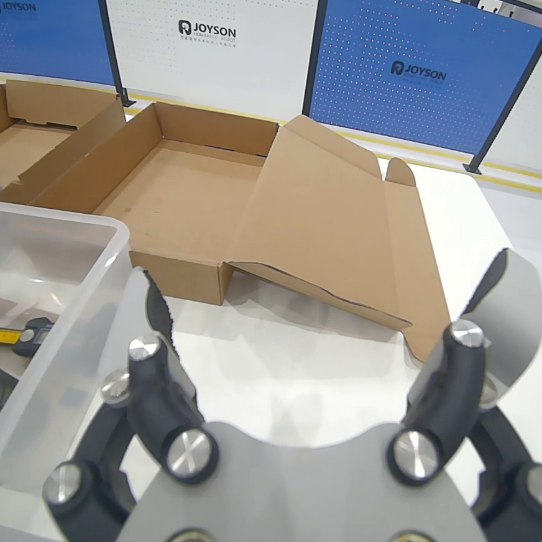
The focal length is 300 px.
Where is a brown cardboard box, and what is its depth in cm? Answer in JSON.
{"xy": [311, 217], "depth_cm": 35.6}
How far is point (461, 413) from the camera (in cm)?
6.7
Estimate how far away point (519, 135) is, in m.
2.273
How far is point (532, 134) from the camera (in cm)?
224.4
